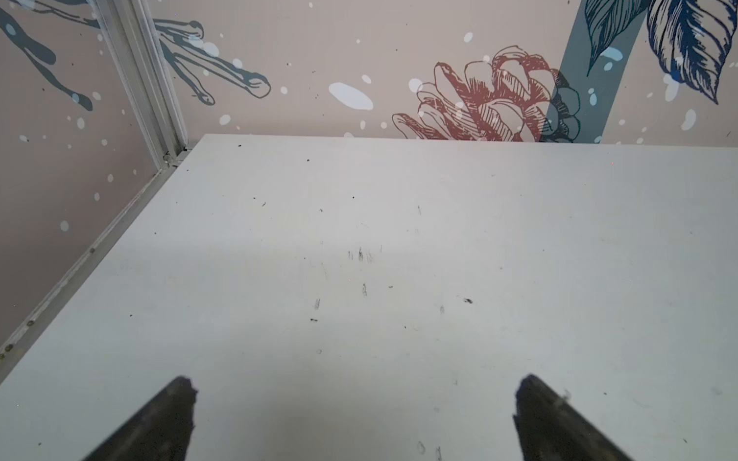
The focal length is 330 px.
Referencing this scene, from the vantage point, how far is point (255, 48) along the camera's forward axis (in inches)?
16.13

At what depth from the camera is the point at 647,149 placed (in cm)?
46.0

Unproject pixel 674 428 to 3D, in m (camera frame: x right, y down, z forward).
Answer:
(0.181, 0.110, 0.216)

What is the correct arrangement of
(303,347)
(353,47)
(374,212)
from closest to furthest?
(303,347), (374,212), (353,47)

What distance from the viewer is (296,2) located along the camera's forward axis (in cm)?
38.1

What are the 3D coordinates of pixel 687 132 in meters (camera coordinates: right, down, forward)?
(0.458, -0.134, 0.490)

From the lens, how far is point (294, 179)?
388mm

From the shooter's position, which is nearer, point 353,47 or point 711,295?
point 711,295

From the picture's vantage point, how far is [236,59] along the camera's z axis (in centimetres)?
41.6

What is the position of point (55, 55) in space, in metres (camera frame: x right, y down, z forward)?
(-0.314, -0.164, 0.302)

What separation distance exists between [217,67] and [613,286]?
0.495m

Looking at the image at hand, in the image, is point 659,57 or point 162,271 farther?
point 659,57

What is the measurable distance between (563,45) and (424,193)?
266mm

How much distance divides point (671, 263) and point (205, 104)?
21.96 inches

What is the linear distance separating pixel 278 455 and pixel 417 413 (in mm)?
85

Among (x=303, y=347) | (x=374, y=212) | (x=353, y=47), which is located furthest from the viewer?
(x=353, y=47)

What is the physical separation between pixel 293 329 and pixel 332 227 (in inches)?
4.30

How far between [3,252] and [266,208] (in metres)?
0.222

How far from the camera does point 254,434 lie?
0.202 meters

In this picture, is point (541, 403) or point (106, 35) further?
point (106, 35)

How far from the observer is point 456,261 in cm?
30.5

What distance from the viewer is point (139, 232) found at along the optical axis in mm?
314

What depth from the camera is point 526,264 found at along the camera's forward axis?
1.002 feet
